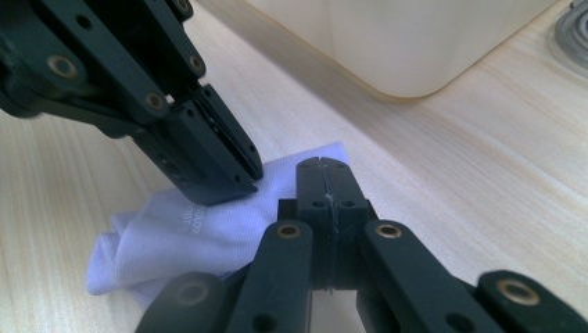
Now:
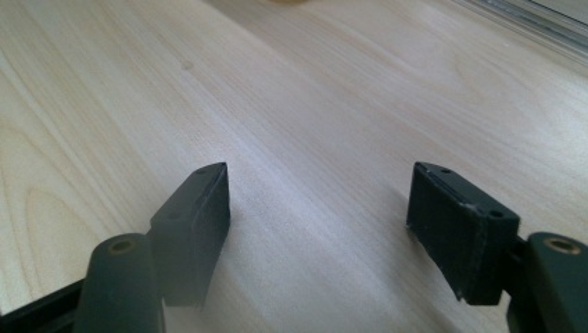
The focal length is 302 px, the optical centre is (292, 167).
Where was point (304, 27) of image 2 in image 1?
[431, 132]
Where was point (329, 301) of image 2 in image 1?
out of view
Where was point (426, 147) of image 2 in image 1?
out of view
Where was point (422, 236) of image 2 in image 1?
on the gripper
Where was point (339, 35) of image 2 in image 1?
[475, 145]
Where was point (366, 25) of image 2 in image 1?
[508, 131]
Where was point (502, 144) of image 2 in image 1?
out of view
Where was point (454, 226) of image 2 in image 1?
on the gripper
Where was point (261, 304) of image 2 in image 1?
out of view
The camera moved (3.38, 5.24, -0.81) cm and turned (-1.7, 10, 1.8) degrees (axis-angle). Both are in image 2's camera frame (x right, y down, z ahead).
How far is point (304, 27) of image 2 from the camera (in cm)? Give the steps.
Match in image 1: (431, 132)
Lens distortion: small
Without the rotation = (431, 132) rotated by (1.7, -10, -1.8) degrees = (371, 122)
Parallax in y = 122 - 27 = 95 px
Pixels from centre = 122 - 167 = -45 px
Depth = (focal length * move down - pixels from centre * move ahead) / parallax = (302 * 5.24 - (-45) * (-0.81)) / 95 = (1582.48 - 36.45) / 95 = 1546.03 / 95 = 16.3 cm
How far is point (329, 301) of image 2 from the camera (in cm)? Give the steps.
Match in image 1: out of view, so can't triangulate
Depth by eye: about 9.2 cm
